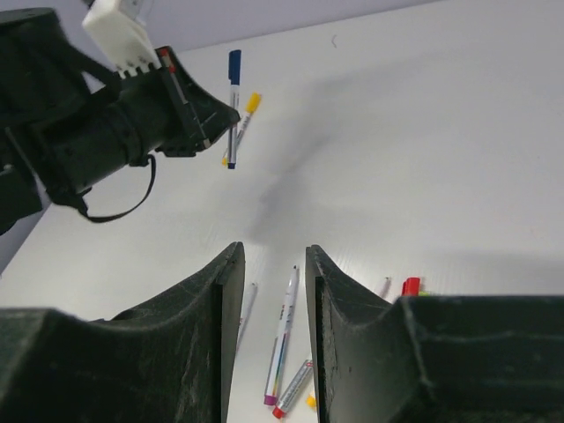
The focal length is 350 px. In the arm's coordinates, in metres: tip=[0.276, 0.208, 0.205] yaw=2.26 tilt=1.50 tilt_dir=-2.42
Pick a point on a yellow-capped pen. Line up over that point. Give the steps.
Yellow-capped pen: pixel (256, 99)
Where the gripper would land: (379, 349)
Error right in the picture ≈ -0.136 m
Error up in the picture ≈ 0.388 m
Picture right, in the arm's axes = (cos(yaw), sin(yaw)) = (cos(2.26), sin(2.26)) = (-0.636, 0.772)
Picture up, in the arm's axes = (-sin(yaw), cos(yaw)) = (-0.772, -0.636)
Move = error right · picture right + error up · picture up = -0.136 · (-0.636, 0.772) + 0.388 · (-0.772, -0.636) = (-0.213, -0.352) m
Goal = tip + move = (0.276, 0.208) + (-0.213, -0.352) = (0.063, -0.144) m
Distance to move = √((-0.213)² + (-0.352)²) = 0.411 m
Lined up before moving (within 0.02 m)? 0.411 ≥ 0.02, so no
